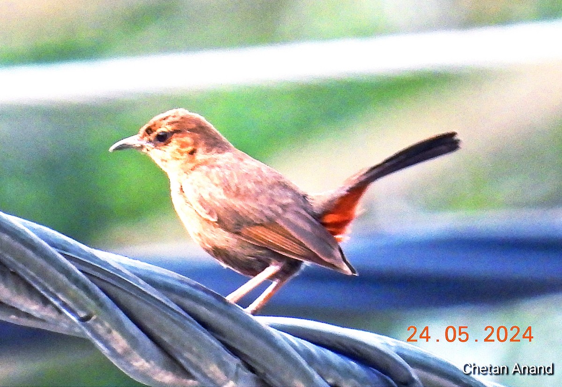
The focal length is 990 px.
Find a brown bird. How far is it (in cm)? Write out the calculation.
Pixel: (258, 201)
Opposite edges: (109, 151), (351, 221)
Size in the image = sqrt((351 - 109)**2 + (221 - 151)**2) = 252 px
Physical size ~ 10.8 cm
Depth = focal length * physical size / size in the image = 990 * 10.8 / 252 = 42.4 cm
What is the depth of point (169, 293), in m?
0.27
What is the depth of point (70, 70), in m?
0.55
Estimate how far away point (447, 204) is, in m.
0.56
